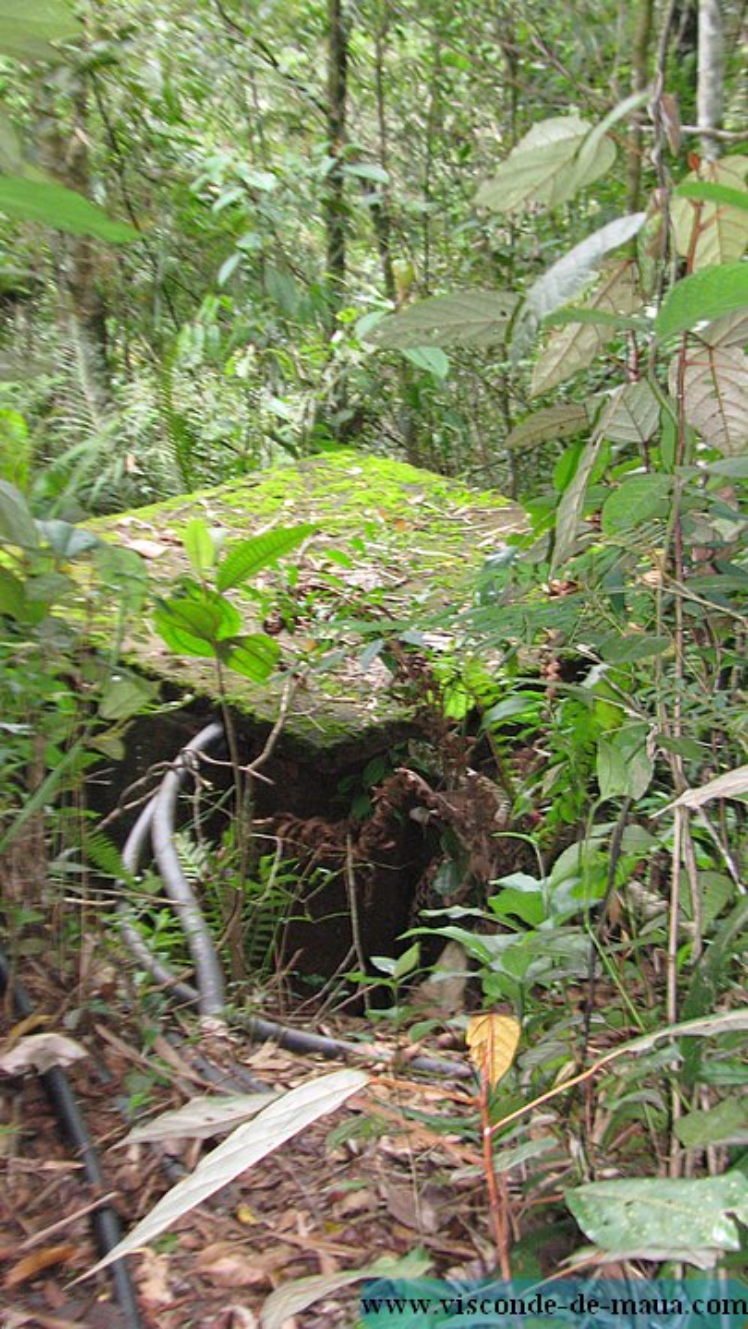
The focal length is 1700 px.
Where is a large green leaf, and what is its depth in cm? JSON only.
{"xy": [241, 1152], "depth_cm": 161.3}
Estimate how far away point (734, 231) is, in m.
1.818
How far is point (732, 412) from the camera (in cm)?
185.5
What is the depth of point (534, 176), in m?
1.807
